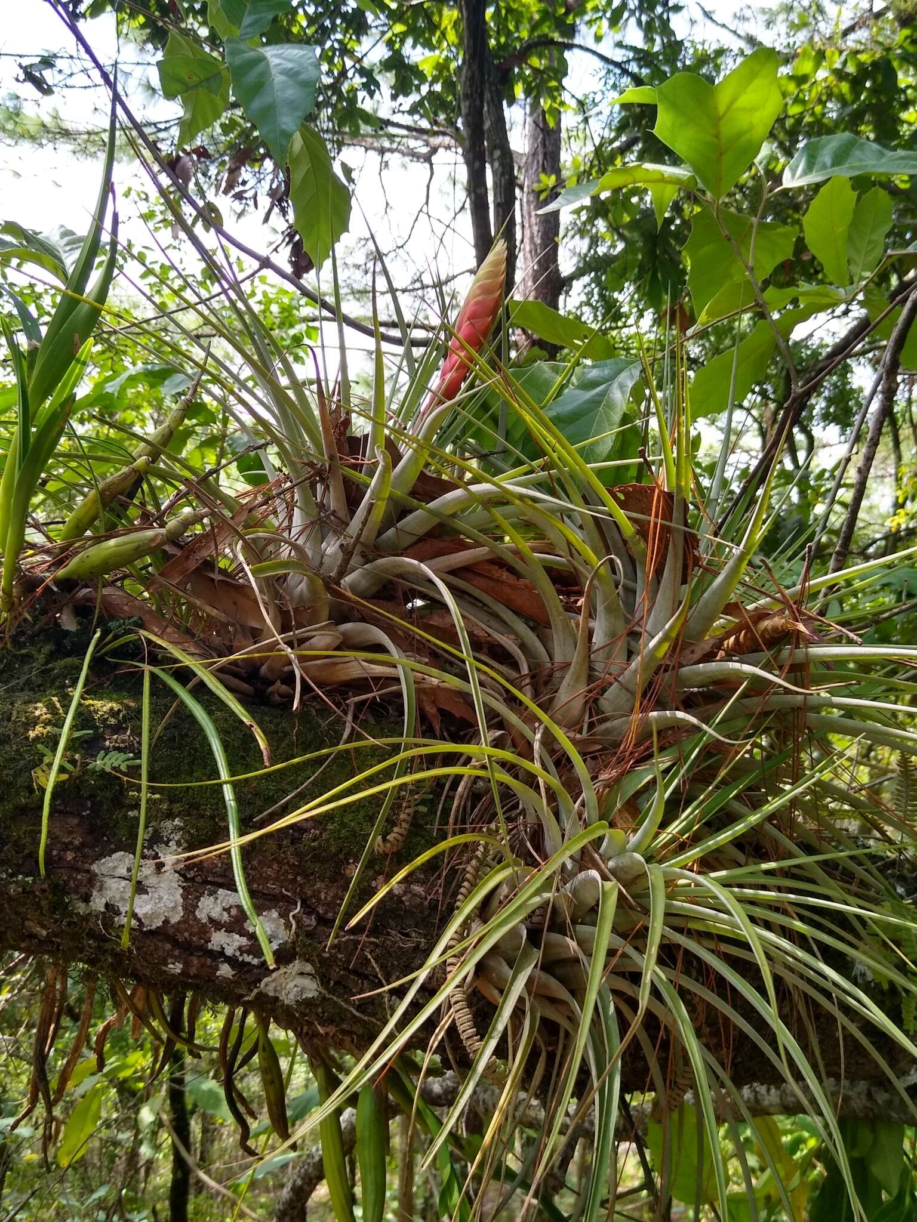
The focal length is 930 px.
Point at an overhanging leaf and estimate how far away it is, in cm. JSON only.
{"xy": [720, 119], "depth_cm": 63.0}
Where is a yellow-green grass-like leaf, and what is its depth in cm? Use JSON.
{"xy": [230, 805], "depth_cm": 48.4}
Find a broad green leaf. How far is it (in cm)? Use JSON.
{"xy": [625, 180], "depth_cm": 68.3}
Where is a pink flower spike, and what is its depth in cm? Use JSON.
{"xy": [473, 323], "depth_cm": 66.8}
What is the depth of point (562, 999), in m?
0.500
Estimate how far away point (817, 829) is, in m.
0.599
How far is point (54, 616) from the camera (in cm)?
61.5
